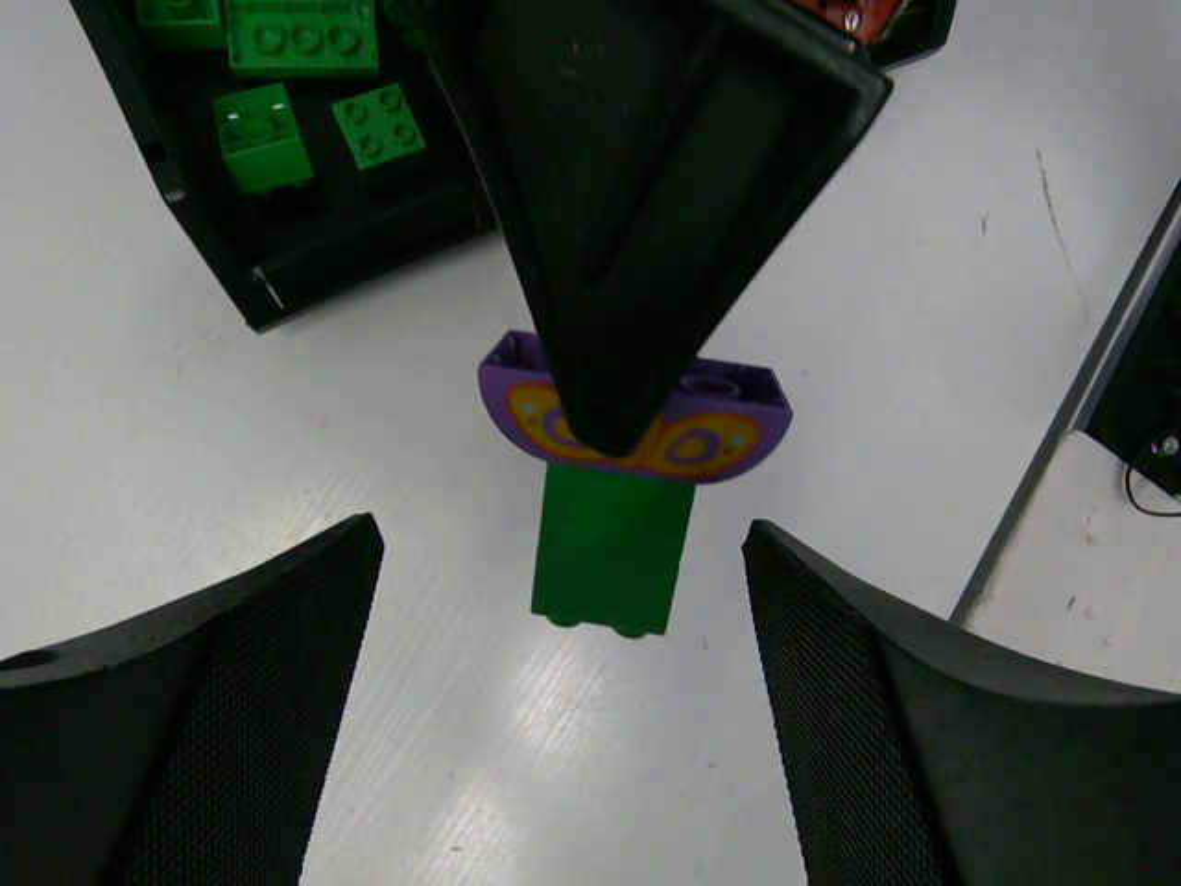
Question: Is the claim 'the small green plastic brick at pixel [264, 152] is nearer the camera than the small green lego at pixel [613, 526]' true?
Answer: no

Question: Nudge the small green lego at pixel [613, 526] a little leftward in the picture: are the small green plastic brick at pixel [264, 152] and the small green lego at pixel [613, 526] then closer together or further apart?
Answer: closer together

